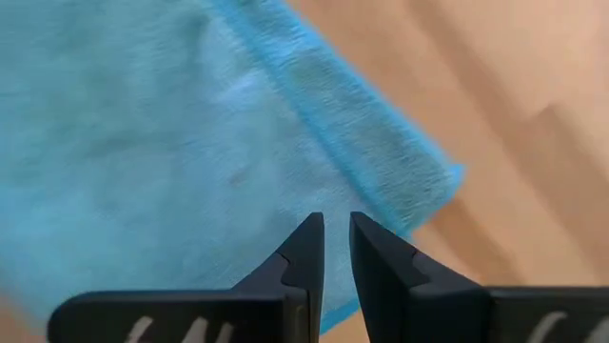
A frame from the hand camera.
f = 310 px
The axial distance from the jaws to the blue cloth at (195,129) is 2 centimetres.
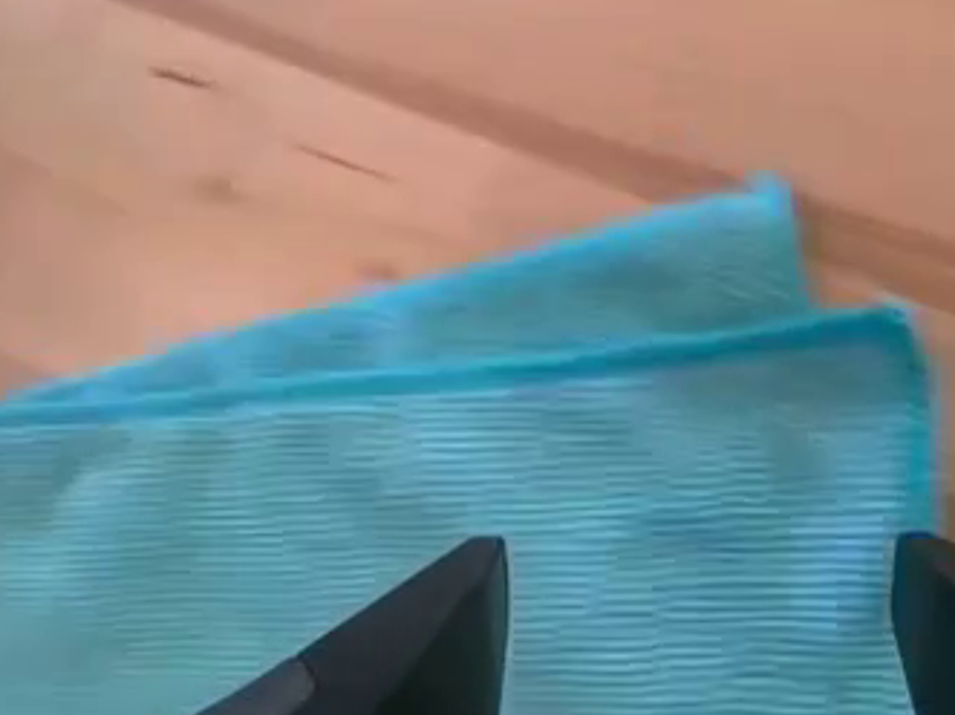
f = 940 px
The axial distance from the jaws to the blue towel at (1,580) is 10 centimetres.
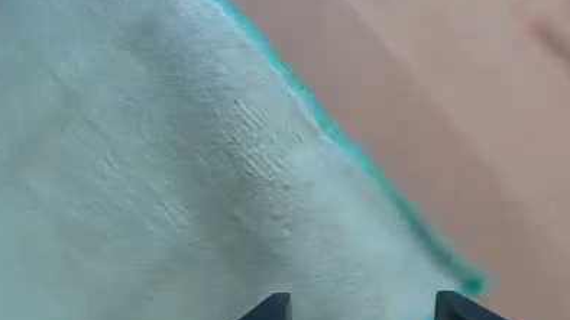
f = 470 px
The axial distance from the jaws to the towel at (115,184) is 9 centimetres.
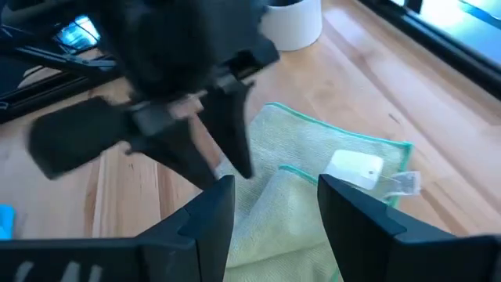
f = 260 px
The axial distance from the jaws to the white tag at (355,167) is 15 centimetres.
